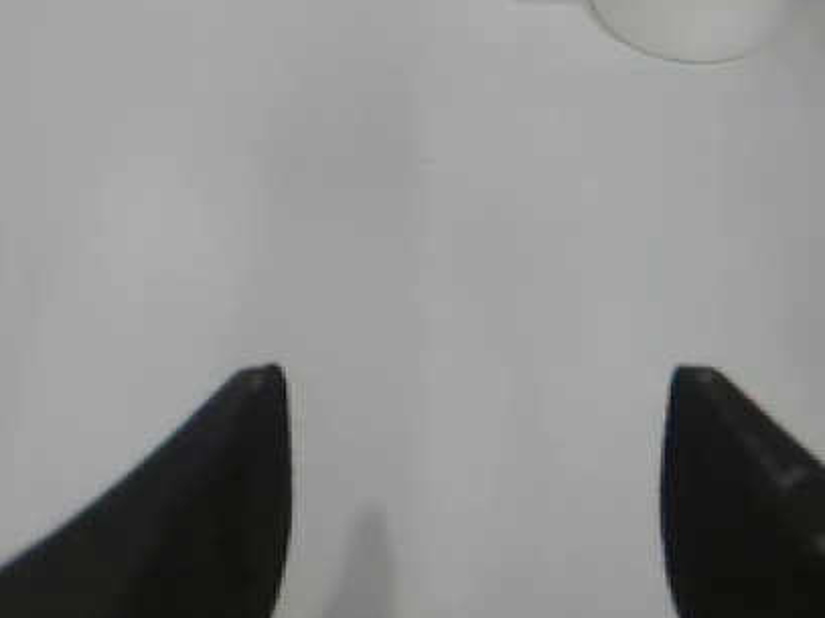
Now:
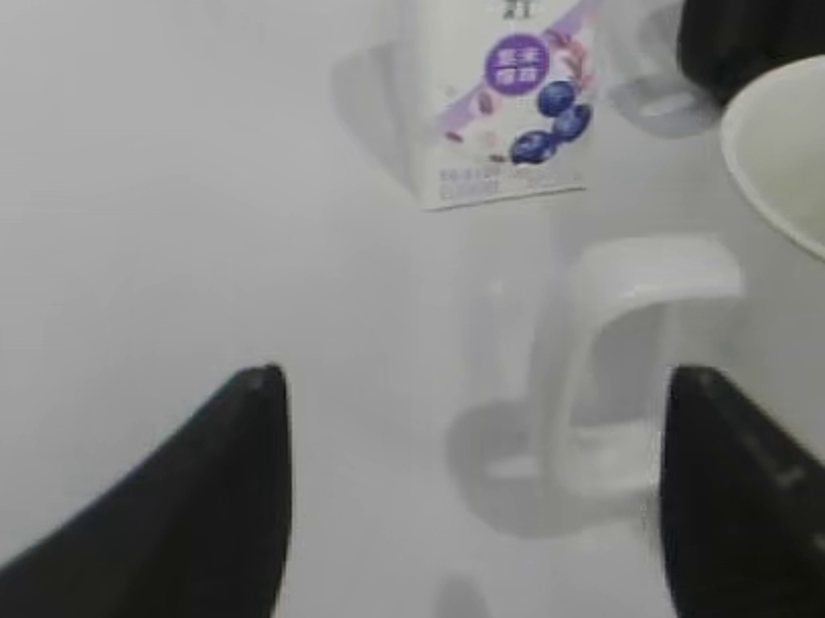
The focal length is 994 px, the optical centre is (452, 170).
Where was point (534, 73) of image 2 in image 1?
out of view
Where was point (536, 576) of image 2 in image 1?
[531, 17]
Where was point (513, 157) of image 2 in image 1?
out of view
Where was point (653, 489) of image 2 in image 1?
out of view
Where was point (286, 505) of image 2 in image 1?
on the gripper
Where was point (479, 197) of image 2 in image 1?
out of view
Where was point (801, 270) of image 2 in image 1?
out of view
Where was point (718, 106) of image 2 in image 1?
out of view
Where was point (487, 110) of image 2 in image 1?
out of view
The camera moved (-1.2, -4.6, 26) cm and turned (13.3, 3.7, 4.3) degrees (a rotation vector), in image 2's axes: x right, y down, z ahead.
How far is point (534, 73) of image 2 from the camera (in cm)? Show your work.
Match in image 1: out of view, so can't triangulate
Estimated depth ≈ 28.3 cm
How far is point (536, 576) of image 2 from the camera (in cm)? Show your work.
Match in image 1: (531, 17)
Lens distortion: small
Without the rotation = (531, 17) rotated by (-13.3, -3.7, -4.3) degrees = (463, 246)
Disparity in y = 246 - 576 = -330 px
Pixels from centre = 246 - 170 = 76 px
Depth = (focal length × move down - pixels from centre × move ahead) / disparity = (994 × (-4.6) - 76 × 26) / (-330) = (-4572.4 - 1976) / (-330) = -6548.4 / (-330) = 19.8 cm
